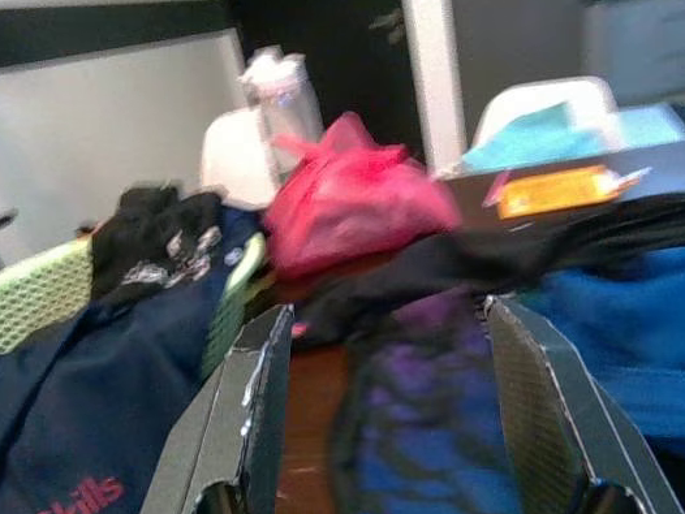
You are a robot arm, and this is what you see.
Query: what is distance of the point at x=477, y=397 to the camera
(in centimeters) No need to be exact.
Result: Approx. 32 cm.
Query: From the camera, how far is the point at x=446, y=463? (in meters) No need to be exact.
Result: Approx. 0.29 m.
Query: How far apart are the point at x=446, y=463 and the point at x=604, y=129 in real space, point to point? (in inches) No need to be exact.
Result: Approx. 38 in.
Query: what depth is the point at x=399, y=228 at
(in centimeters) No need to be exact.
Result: Approx. 61 cm.
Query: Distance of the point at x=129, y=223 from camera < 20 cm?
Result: No.
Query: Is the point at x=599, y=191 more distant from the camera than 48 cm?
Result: Yes.
